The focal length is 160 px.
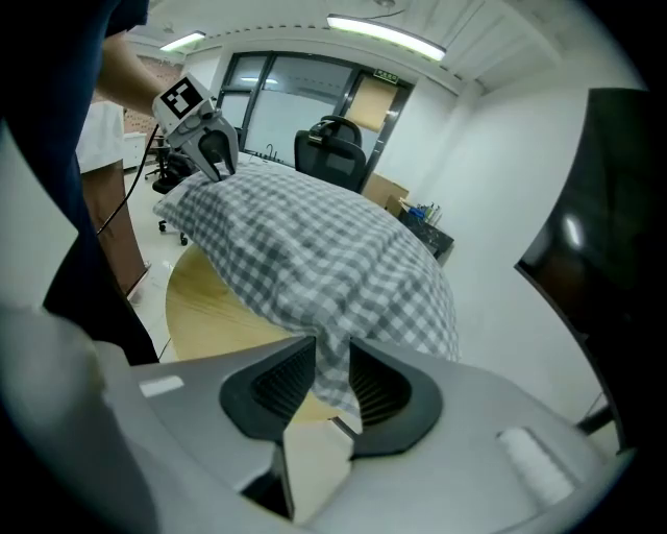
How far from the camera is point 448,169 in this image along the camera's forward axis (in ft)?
5.013

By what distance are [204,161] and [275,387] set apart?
338 mm

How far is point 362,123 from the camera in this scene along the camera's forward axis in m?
2.043

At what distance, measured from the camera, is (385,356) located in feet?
0.258

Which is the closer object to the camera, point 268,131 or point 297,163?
point 297,163

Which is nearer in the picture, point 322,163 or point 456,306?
point 322,163

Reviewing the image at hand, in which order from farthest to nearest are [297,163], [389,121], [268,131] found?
[268,131]
[389,121]
[297,163]

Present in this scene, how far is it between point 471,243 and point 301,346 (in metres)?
1.353

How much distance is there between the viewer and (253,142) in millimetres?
2373

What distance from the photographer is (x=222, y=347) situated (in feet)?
0.630

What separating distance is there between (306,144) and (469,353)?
4.820 feet

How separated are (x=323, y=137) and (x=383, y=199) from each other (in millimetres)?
1901

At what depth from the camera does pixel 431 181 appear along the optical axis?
180.7cm

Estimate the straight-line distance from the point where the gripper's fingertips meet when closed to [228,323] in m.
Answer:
0.211

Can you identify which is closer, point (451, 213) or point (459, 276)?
point (459, 276)

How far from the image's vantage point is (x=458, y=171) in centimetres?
133.2

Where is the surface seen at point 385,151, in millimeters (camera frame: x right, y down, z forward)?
(741, -1624, 1981)

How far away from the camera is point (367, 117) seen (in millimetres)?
1972

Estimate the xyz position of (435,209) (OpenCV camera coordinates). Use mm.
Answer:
(1117, -590, 1531)

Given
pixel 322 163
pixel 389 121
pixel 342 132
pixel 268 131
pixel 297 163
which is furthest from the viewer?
pixel 268 131

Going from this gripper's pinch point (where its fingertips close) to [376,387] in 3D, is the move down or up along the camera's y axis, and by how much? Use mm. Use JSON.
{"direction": "down", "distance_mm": 20}

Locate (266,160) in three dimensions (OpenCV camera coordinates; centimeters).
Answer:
(-123.5, -184.1, 241.9)

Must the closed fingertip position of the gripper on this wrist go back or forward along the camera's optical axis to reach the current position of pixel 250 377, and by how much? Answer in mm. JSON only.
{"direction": "back", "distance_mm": 52}

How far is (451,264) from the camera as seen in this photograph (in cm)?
108.9

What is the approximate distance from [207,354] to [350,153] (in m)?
0.787

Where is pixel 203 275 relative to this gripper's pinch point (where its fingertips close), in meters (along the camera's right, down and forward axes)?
(-0.260, -0.025, 0.159)

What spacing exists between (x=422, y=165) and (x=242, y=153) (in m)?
3.096
